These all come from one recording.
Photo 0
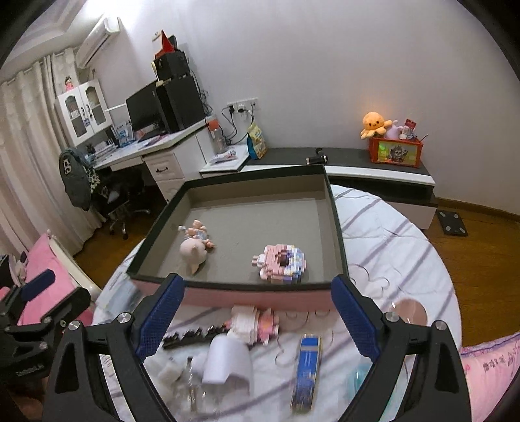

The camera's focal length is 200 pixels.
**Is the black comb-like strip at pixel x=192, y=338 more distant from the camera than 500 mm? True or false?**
false

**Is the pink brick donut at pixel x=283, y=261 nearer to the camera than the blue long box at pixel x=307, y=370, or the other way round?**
the blue long box

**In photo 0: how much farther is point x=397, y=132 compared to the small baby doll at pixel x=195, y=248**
572 mm

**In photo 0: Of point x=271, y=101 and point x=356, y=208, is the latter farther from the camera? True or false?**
false

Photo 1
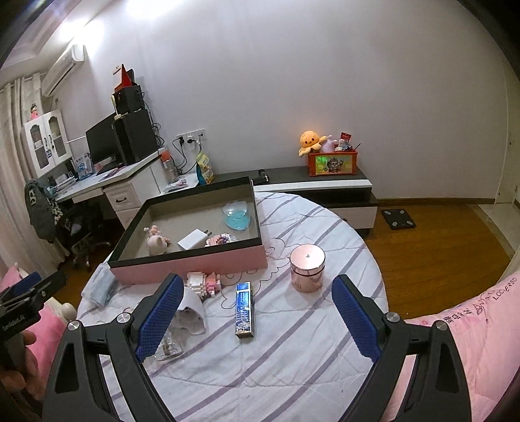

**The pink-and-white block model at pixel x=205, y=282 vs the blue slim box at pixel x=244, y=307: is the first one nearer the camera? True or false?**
false

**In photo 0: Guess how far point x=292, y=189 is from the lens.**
362 mm

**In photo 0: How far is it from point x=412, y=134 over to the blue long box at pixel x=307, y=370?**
1357 mm

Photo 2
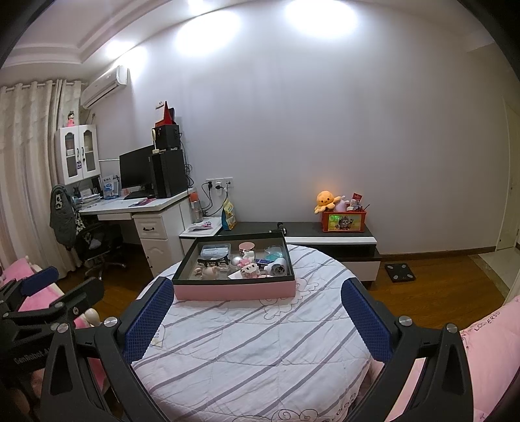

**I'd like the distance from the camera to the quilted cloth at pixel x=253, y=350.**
295 mm

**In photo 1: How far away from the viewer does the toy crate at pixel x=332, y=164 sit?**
1191 mm

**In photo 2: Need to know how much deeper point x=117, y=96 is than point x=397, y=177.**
227 mm

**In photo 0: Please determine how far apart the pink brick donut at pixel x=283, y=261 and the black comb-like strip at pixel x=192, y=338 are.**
142 mm

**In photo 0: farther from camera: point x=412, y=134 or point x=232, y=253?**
point x=412, y=134

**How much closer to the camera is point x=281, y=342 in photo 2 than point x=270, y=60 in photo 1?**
709 mm

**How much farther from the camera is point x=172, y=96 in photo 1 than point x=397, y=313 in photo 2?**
201 mm

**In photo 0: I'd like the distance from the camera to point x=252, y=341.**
182 mm

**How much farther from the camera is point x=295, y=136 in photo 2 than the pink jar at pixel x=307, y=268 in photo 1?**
1195 mm

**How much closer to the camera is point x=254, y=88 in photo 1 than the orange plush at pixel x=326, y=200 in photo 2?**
223 mm

